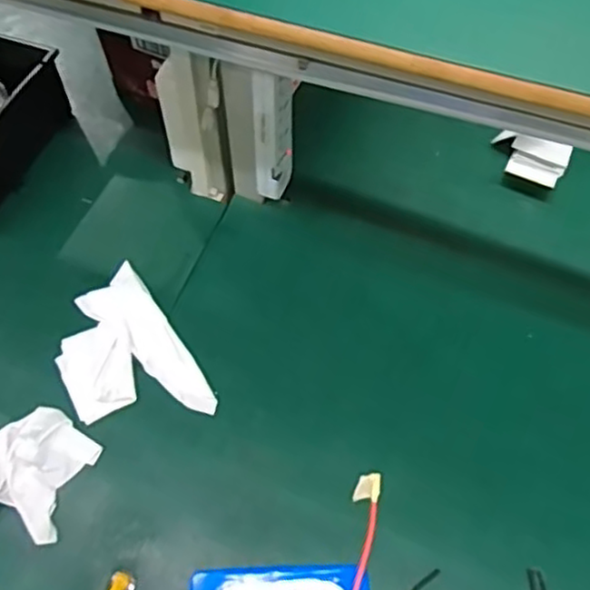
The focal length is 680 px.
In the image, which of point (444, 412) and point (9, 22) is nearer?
point (444, 412)

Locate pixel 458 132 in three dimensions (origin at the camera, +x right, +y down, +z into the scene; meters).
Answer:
(0.244, -0.244, 1.001)

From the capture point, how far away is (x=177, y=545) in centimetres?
74.4

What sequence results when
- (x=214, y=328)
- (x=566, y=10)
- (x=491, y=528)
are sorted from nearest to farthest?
(x=566, y=10) < (x=491, y=528) < (x=214, y=328)

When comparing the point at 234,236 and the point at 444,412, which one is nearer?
the point at 444,412

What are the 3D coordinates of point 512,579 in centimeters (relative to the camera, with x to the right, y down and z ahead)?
(21.8, 28.2, 73.0)

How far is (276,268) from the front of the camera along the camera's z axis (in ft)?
2.840

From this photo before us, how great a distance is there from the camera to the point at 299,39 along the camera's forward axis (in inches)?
18.50

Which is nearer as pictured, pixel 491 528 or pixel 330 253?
pixel 491 528

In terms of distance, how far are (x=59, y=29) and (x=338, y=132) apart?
61.7 centimetres

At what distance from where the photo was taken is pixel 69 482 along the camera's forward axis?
76.3cm

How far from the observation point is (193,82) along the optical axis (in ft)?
2.482

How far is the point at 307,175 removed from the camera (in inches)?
37.57

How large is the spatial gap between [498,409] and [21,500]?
0.530 meters

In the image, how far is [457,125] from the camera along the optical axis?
100.1 cm

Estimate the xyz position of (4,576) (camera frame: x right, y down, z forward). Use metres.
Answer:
(-0.295, 0.282, 0.725)

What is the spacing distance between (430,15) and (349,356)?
42.0 cm

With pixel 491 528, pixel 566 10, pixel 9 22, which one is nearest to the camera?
pixel 566 10

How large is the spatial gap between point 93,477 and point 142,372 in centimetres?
12.5

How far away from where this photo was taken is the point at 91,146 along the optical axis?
1.011 m

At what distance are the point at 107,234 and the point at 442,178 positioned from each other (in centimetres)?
48.2

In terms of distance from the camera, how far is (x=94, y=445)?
2.562 ft

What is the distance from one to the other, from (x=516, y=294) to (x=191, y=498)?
463 mm
